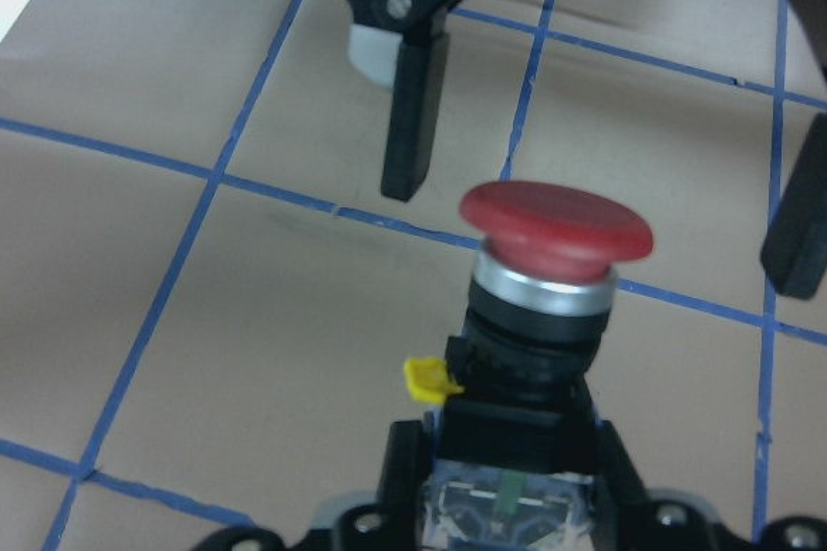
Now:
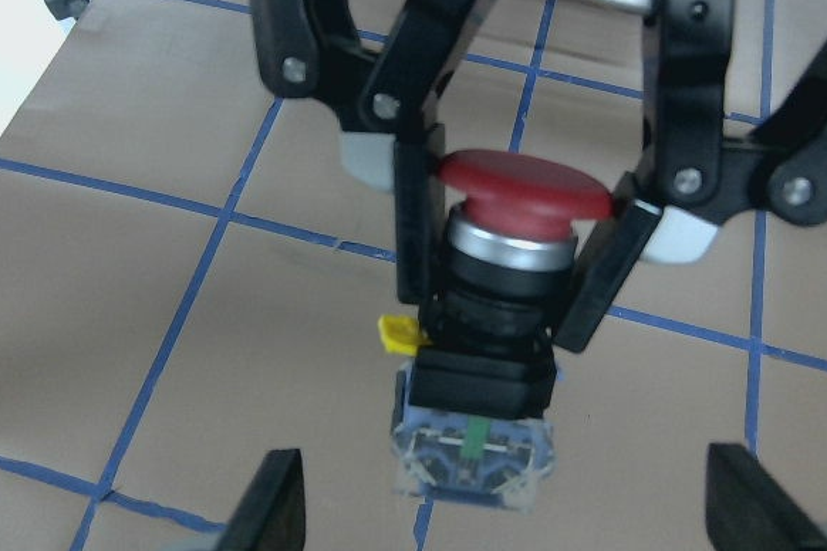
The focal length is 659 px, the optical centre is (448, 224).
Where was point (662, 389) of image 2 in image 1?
[675, 367]
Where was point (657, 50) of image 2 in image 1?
moved
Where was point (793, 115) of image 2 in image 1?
moved
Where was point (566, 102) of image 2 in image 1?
[576, 67]
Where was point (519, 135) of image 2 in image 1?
[526, 99]
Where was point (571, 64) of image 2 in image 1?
[582, 27]
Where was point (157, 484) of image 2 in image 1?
[143, 462]
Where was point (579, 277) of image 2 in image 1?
moved
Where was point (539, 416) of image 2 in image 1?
moved
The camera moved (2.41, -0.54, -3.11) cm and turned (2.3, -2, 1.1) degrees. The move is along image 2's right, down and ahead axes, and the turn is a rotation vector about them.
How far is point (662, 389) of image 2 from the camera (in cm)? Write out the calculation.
In image 1: (675, 367)
Lens distortion: small
Without the rotation = (675, 367) rotated by (-2.3, 2, -1.1) degrees = (706, 392)
Parallax in x = 706 − 662 = 44 px
Pixels from centre = 706 − 448 = 258 px
Depth = (focal length × move right − pixels from centre × move ahead) / parallax = (659 × 2.41 − 258 × (-3.11)) / 44 = (1588.19 − (-802.38)) / 44 = 2390.57 / 44 = 54.3 cm
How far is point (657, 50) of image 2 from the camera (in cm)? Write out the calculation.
In image 1: it moved, so can't triangulate
Estimated depth ≈ 12.3 cm
